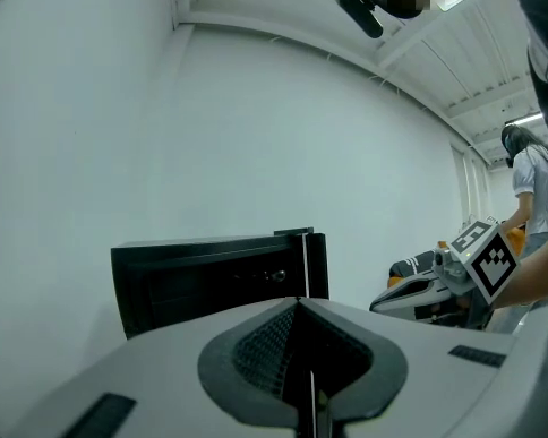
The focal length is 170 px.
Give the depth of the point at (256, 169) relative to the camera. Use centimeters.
Around 104.7 centimeters
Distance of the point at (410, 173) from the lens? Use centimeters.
Around 143.0 centimeters
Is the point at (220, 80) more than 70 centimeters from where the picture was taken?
Yep
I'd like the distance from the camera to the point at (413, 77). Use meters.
Around 1.353 meters
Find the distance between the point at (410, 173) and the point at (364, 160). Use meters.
Around 0.693 meters
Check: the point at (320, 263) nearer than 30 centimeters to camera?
Nope
